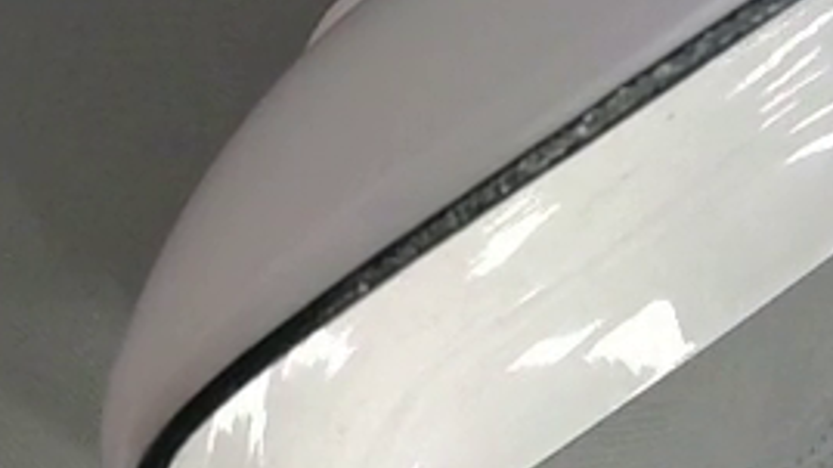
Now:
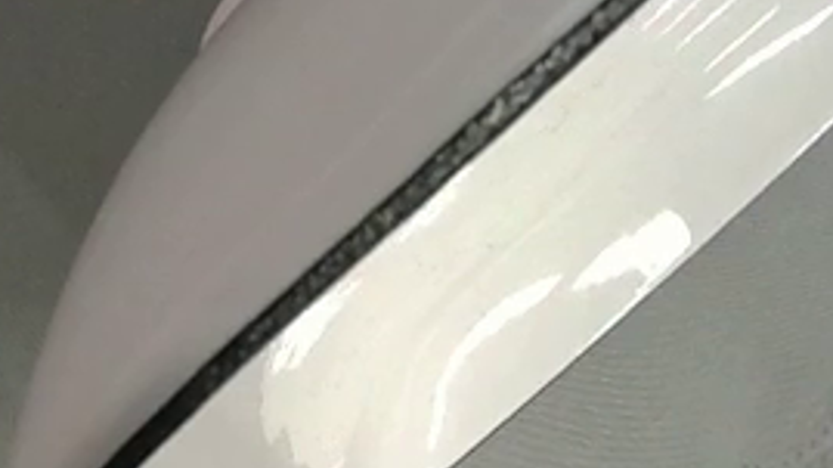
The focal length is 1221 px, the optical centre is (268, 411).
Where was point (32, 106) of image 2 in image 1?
[115, 100]
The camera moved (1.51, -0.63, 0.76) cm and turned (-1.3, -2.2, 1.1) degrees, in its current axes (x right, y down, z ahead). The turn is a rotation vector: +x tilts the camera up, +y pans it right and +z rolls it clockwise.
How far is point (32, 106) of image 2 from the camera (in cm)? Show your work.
Match in image 1: (115, 100)
Lens distortion: small
Without the rotation = (115, 100) rotated by (1.3, 2.2, -1.1) degrees = (155, 74)
Shift in x = 155 − 32 = 123 px
Pixels from centre = 155 − 268 = -113 px
Depth = (focal length × move right − pixels from centre × move ahead) ÷ shift = (1221 × 1.51 − (-113) × 0.76) ÷ 123 = (1843.71 − (-85.88)) ÷ 123 = 1929.59 ÷ 123 = 15.7 cm
